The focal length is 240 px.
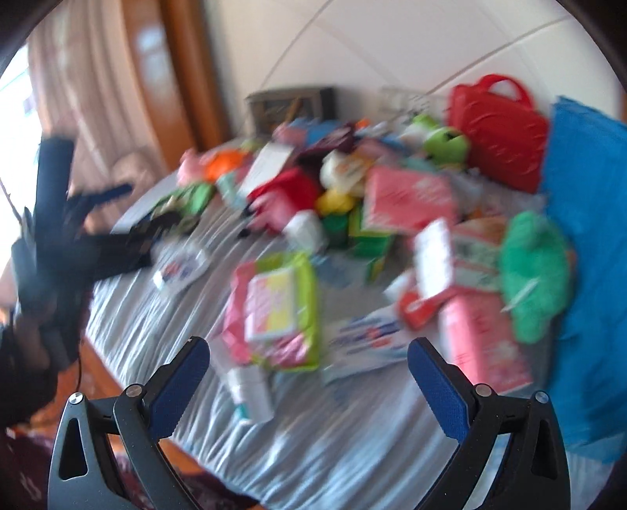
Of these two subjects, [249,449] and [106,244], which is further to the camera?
[249,449]

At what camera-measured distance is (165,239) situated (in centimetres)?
45.3

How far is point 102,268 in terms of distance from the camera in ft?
0.41

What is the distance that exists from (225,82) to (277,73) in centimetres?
25.3

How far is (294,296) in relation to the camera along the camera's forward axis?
27.8cm

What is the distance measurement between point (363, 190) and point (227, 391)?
0.32 meters

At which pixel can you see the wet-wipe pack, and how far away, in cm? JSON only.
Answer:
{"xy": [280, 314], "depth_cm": 26.6}

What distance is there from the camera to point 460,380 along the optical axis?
69mm

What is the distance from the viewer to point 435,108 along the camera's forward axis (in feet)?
1.72

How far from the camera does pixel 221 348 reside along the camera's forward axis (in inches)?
10.34

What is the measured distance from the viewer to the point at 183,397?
0.08 metres

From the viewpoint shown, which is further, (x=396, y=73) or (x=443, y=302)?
(x=396, y=73)

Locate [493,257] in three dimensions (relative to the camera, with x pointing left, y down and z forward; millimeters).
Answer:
(-225, -13, 231)

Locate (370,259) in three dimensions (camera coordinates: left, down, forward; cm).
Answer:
(-9.0, -1.3, 34.6)

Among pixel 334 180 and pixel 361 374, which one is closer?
pixel 361 374

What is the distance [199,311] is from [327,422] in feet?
0.75

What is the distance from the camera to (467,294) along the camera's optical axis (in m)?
0.22

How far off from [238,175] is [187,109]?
2.182ft
